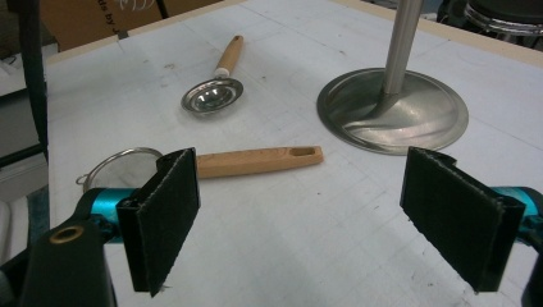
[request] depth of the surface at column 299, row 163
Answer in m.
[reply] 0.238 m
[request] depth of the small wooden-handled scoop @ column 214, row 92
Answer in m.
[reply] 0.329 m
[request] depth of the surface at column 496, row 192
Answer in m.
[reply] 0.068 m
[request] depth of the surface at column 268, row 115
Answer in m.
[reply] 0.305 m
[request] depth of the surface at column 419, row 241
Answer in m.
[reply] 0.184 m
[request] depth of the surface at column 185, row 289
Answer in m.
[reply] 0.181 m
